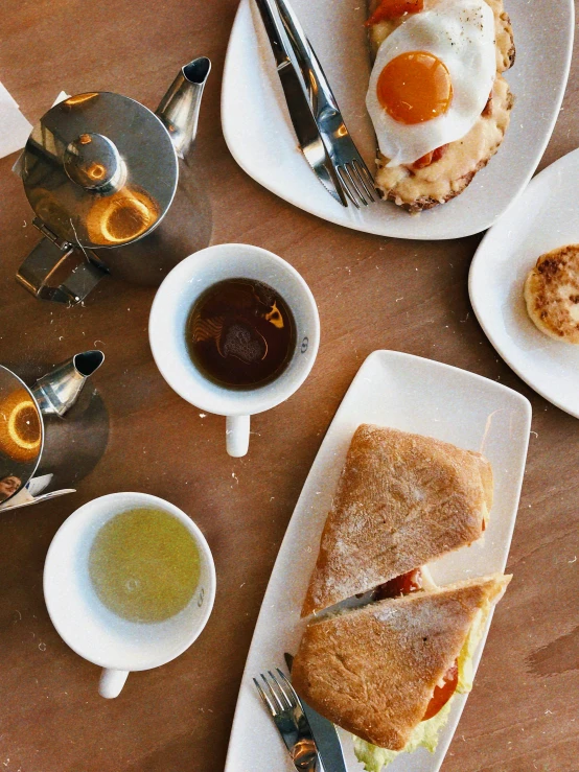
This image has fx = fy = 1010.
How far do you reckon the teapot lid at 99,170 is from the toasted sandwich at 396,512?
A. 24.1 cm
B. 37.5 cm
A
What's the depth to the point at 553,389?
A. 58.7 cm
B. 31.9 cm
A
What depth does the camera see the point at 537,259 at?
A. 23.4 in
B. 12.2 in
A
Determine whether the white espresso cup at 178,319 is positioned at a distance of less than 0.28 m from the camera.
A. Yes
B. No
B
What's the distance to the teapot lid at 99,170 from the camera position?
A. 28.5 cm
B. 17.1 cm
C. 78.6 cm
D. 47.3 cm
D
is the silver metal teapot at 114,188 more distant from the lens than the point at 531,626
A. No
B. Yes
A
